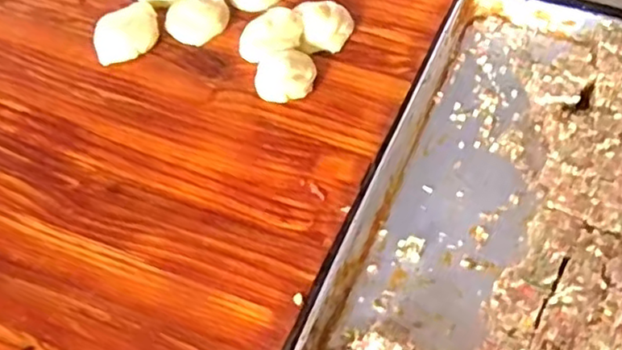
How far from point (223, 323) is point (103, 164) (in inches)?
10.47

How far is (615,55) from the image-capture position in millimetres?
759

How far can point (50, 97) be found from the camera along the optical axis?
2.892ft

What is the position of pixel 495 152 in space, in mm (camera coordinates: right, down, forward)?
(237, -29, 779)

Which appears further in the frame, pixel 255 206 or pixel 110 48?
pixel 110 48

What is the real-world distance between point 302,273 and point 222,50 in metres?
0.349

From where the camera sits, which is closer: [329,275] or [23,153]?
[329,275]

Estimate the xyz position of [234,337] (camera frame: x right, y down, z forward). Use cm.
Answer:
(-7.5, 16.8, 66.6)

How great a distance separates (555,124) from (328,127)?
282mm

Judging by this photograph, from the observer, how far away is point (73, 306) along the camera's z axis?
0.710 meters

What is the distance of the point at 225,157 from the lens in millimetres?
791

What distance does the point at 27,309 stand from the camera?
2.344ft

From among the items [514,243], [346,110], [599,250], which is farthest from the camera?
[346,110]

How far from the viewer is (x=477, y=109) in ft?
2.673

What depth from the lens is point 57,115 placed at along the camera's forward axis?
34.01 inches

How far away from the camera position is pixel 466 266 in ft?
2.312

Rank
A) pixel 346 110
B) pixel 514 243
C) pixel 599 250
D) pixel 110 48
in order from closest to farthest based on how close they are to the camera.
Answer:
pixel 599 250, pixel 514 243, pixel 346 110, pixel 110 48

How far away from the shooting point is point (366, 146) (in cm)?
77.5

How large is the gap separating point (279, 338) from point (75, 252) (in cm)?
25.6

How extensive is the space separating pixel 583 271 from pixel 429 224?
7.45 inches

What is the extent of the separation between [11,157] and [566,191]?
672mm

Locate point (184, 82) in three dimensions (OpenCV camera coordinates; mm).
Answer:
(-159, -119, 859)

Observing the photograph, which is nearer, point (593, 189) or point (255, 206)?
point (593, 189)
